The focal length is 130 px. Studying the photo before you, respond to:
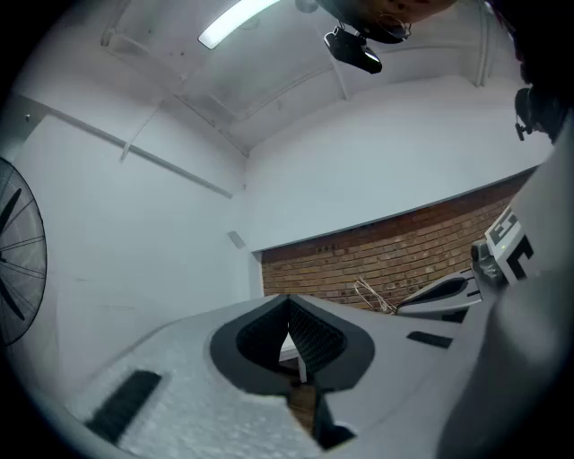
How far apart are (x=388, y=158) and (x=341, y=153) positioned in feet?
1.470

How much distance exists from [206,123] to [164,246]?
1729 millimetres

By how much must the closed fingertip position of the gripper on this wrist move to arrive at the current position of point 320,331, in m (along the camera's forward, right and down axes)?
(-0.047, 0.011, 0.002)

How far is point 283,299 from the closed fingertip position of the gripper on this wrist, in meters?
0.014

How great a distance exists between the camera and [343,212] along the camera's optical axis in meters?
1.053

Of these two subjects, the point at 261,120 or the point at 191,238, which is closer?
the point at 191,238

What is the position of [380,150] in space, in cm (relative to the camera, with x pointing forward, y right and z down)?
(97.4, 85.5, -71.7)

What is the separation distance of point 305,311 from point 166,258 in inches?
49.63

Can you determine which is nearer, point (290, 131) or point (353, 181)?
point (353, 181)

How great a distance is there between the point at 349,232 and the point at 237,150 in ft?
6.606

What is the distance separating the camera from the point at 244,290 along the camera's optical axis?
135.2 cm

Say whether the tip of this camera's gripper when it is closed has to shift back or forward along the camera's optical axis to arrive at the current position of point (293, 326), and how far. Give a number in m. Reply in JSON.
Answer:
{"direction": "back", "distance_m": 0.018}

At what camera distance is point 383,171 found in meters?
0.936

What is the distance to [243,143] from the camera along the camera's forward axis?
197.2 centimetres

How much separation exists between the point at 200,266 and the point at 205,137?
1.580 metres

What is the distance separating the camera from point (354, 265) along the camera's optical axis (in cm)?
103.5

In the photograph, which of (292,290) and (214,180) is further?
(214,180)

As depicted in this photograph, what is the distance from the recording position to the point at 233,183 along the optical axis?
66.19 inches

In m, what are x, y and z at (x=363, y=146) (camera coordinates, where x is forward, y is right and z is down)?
(1.070, 0.739, -0.791)

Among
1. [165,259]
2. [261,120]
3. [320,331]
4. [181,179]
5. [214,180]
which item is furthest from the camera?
[261,120]

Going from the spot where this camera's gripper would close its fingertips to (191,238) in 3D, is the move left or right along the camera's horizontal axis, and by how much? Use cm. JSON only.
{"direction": "left", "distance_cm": 88.4}

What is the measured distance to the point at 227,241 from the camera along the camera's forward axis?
4.738 feet

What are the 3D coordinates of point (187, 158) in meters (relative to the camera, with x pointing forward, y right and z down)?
(1.153, -1.042, -0.756)

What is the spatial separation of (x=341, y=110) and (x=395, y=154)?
964 mm

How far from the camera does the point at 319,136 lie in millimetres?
1379

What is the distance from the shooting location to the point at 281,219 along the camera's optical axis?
4.525 ft

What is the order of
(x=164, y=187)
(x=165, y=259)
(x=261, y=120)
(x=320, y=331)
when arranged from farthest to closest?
1. (x=261, y=120)
2. (x=164, y=187)
3. (x=165, y=259)
4. (x=320, y=331)
